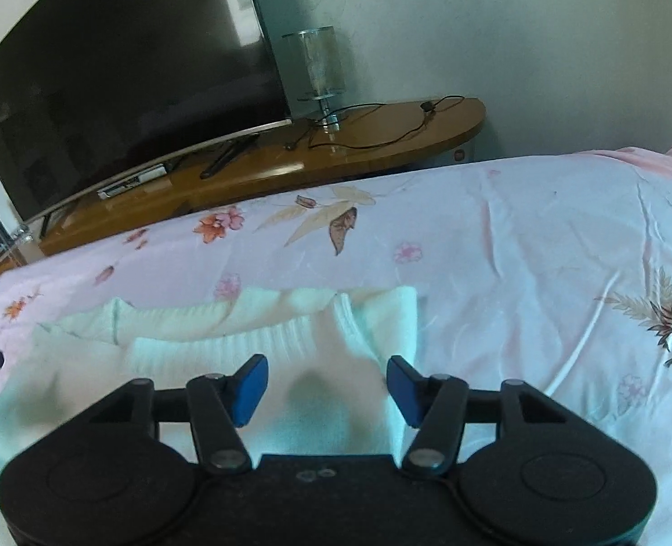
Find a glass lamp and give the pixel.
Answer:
(319, 75)

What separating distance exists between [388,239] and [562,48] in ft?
3.493

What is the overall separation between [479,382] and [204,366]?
0.163 meters

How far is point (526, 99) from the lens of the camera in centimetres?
85.3

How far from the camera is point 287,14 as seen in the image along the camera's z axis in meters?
0.754

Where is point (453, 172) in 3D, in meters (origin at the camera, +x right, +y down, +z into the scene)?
(0.135, -0.116, 0.359)

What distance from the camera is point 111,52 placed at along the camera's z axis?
1.930ft

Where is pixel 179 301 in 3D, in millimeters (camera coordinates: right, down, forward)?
(-143, 25, 284)

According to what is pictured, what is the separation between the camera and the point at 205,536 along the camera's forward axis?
1.40 inches

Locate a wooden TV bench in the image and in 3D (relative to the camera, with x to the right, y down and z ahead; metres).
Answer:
(291,160), at (-0.095, -0.245, 0.704)

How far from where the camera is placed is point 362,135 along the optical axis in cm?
73.7

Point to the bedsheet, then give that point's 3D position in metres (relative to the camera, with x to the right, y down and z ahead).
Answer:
(540, 256), at (0.163, -0.014, 0.233)

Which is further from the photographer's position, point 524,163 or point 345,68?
point 345,68

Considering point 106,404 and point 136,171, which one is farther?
point 136,171

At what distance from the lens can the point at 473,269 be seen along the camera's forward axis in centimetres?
24.0

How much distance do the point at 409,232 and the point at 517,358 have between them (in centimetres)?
14.8

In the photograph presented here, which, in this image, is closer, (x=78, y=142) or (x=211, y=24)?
(x=211, y=24)

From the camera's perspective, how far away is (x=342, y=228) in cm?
31.0

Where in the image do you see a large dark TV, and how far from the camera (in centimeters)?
(125, 89), 66.3 centimeters

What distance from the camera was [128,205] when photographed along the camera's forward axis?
832 millimetres

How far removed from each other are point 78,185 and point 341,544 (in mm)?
1212
